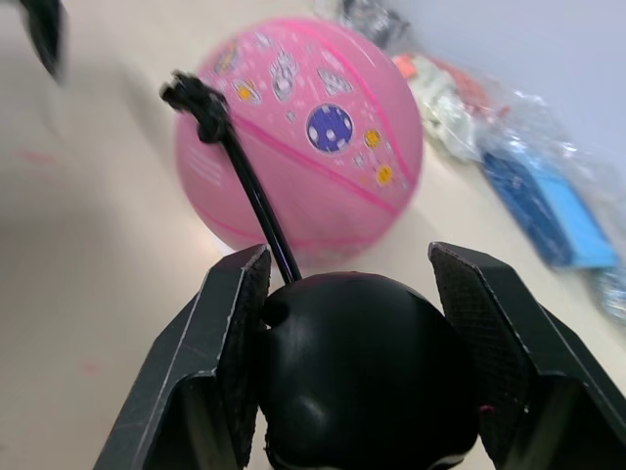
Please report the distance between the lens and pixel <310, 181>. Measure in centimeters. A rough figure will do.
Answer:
21 centimeters
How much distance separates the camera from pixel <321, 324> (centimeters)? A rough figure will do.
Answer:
7 centimeters
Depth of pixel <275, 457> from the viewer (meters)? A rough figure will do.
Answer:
0.07 meters
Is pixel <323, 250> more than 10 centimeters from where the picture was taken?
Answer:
Yep
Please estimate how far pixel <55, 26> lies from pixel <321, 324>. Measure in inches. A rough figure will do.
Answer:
9 inches
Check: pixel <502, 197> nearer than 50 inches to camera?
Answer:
Yep
